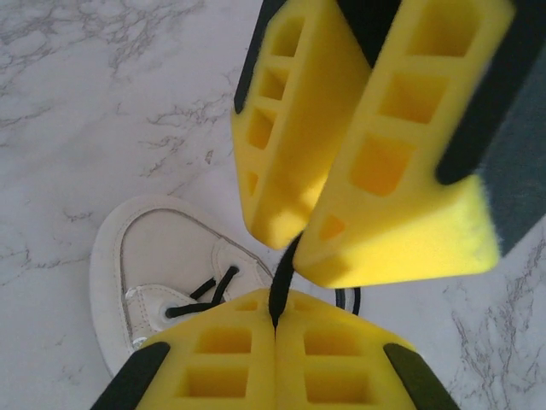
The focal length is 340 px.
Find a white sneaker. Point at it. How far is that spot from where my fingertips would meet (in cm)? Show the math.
Where the fingertips would meet: pixel (275, 307), depth: about 9.5 cm
White sneaker: pixel (159, 251), depth: about 16.9 cm
Ahead = object depth - fingertip depth = 16.9 - 9.5 = 7.4 cm
Right of the fingertips: about -5.8 cm
Down from the fingertips: about -0.5 cm
Straight-line distance = sqrt(ahead^2 + right^2 + down^2) = sqrt(7.4^2 + (-5.8)^2 + (-0.5)^2) = 9.4 cm
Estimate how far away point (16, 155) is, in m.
0.24
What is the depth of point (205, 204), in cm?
24.3
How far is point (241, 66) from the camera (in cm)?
33.9
